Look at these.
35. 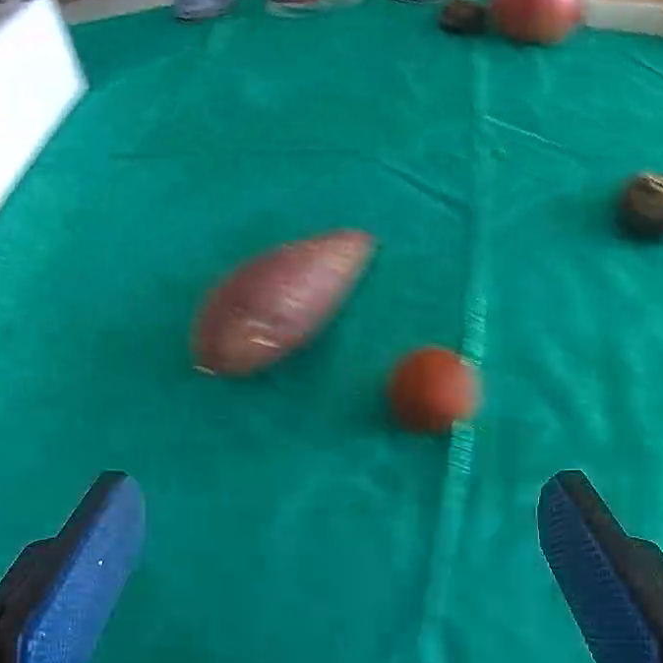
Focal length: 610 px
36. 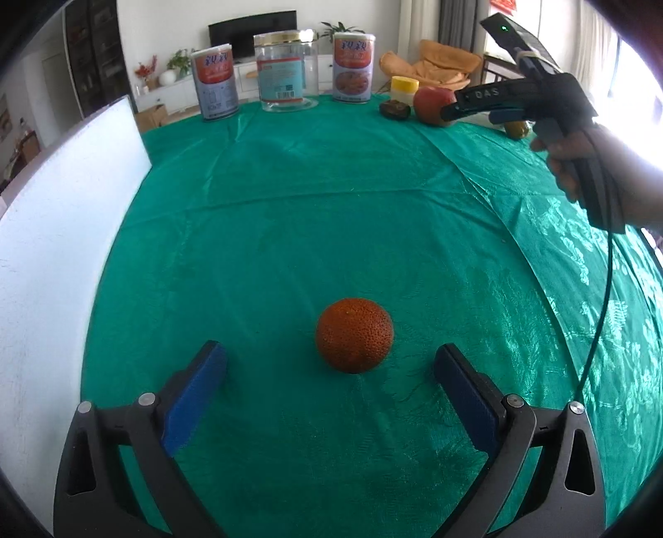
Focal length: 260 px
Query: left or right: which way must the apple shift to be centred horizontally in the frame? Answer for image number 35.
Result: left
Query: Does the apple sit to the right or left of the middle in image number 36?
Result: right
